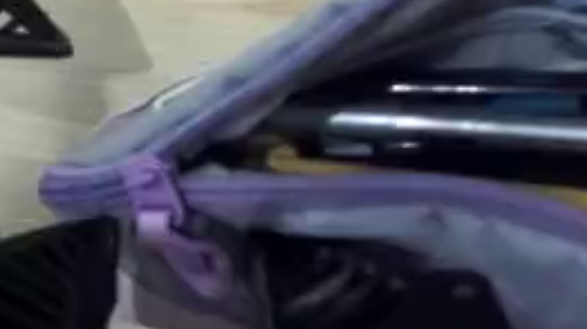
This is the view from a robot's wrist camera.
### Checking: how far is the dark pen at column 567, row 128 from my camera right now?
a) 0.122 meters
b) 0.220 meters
b) 0.220 meters

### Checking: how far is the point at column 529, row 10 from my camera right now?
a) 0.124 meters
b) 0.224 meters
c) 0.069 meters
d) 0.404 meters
b) 0.224 meters

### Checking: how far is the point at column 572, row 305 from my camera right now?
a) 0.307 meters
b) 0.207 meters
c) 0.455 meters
b) 0.207 meters

